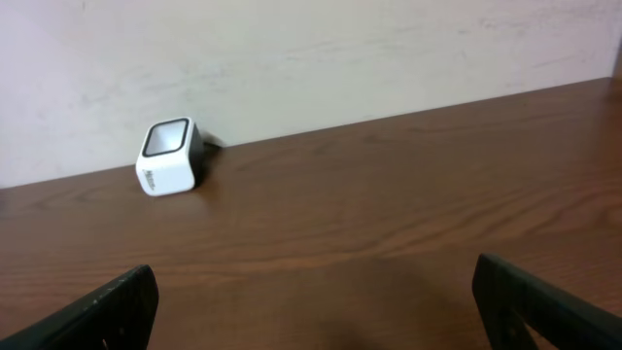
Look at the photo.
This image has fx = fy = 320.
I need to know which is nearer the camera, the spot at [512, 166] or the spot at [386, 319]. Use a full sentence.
The spot at [512, 166] and the spot at [386, 319] differ in depth, and the closer of them is the spot at [386, 319].

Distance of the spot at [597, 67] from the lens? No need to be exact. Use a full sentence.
The distance from the camera to the spot at [597, 67] is 56 centimeters.

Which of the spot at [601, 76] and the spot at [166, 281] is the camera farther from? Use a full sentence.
Measured from the camera, the farther of the spot at [601, 76] and the spot at [166, 281] is the spot at [601, 76].

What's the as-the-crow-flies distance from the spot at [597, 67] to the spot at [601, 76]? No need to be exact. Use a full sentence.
The vector from the spot at [597, 67] to the spot at [601, 76] has a length of 2 centimeters.

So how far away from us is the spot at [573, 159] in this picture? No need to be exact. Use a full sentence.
The distance from the camera to the spot at [573, 159] is 38 centimeters.

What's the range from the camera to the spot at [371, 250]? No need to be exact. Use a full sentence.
The spot at [371, 250] lies at roughly 32 centimeters from the camera.

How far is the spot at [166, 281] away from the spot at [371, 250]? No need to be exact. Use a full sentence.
distance from the spot at [166, 281] to the spot at [371, 250] is roughly 22 centimeters

